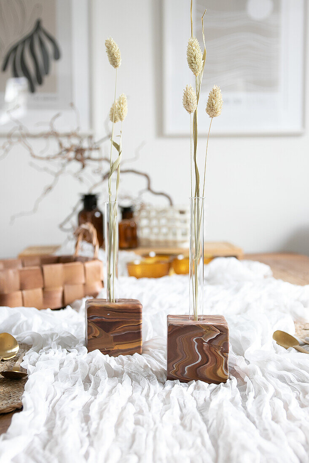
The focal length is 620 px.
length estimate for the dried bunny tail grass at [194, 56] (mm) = 39
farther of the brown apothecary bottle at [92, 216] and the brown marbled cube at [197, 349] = brown apothecary bottle
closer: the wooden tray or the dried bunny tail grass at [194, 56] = dried bunny tail grass
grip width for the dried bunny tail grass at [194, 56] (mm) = 16
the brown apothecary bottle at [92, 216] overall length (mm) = 100
